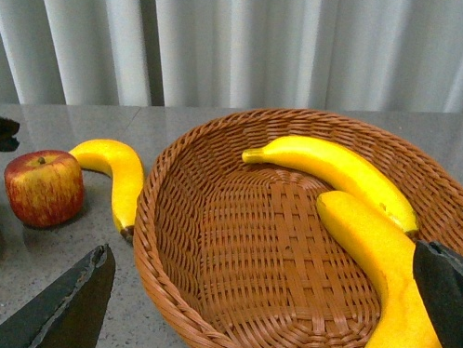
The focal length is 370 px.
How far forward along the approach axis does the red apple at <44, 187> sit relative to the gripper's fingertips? around 202 millimetres
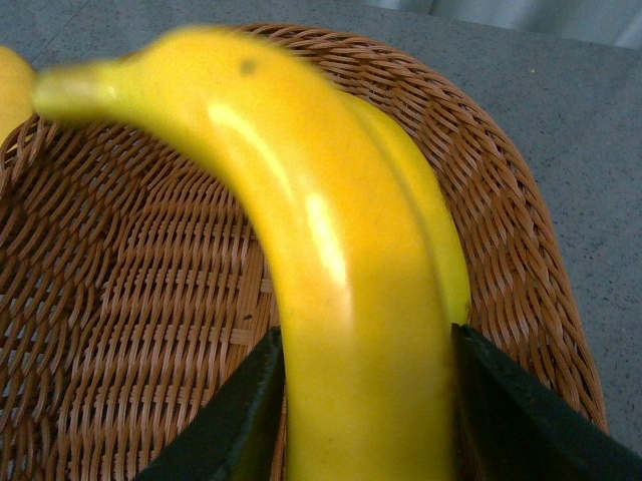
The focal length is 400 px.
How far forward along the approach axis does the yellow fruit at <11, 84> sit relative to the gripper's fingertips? around 185 millimetres
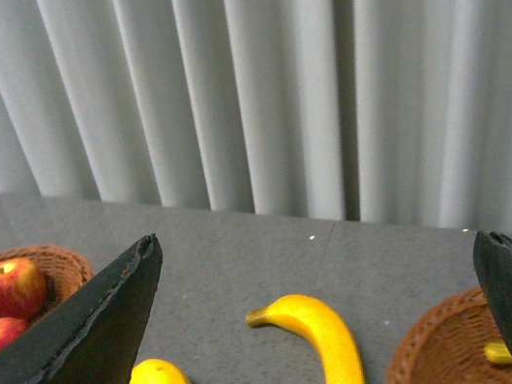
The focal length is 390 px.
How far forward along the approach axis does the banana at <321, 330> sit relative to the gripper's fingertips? around 160 millimetres
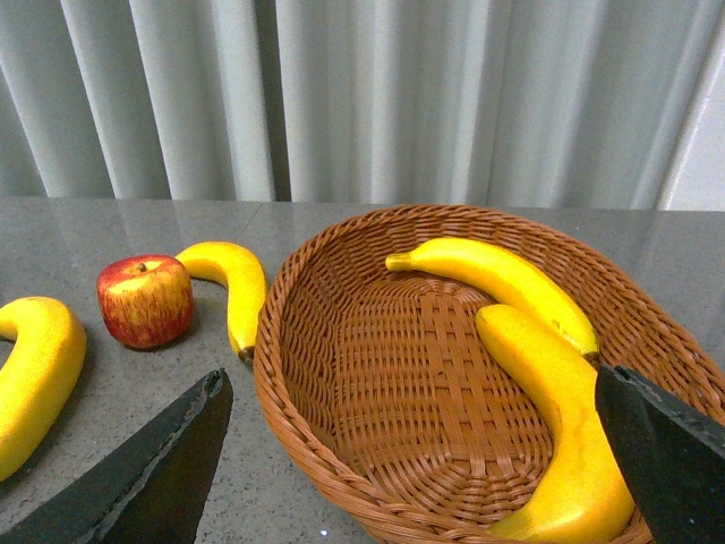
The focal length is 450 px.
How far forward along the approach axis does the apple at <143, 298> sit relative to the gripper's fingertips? around 203 millimetres
